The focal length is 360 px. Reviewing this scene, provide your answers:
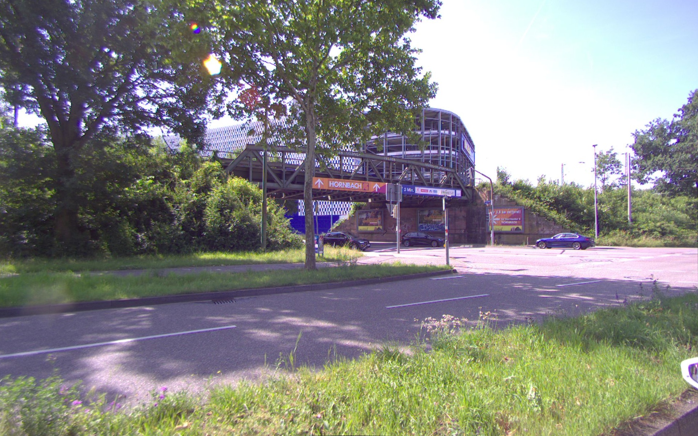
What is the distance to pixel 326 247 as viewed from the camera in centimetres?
2207

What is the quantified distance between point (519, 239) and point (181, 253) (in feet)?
115

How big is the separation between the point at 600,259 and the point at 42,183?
26.7 metres

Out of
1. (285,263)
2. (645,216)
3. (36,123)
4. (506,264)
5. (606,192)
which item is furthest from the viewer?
(606,192)

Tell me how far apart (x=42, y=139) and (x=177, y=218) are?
22.2ft

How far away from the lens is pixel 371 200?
48161mm

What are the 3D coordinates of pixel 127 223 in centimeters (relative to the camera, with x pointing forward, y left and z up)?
(1797, 1106, -27)

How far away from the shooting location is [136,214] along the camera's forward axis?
64.3ft

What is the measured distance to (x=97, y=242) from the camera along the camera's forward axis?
1750 cm

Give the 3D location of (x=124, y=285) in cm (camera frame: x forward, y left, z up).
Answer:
(928, 579, -167)

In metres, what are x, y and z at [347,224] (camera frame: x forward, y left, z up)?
(49.20, 0.17, -0.81)

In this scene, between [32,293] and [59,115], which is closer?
[32,293]

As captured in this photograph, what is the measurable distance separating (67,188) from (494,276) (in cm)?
1746

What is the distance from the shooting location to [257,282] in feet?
30.8

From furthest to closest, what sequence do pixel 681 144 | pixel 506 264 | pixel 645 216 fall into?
pixel 681 144 > pixel 645 216 > pixel 506 264

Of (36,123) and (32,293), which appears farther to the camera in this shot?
(36,123)

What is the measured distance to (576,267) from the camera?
1482 centimetres

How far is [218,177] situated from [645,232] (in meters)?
42.9

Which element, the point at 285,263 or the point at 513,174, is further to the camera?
the point at 513,174

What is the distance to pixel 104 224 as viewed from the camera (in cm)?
1823

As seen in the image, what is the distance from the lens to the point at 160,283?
32.7 ft

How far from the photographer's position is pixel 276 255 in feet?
56.6

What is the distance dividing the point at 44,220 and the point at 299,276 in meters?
15.3
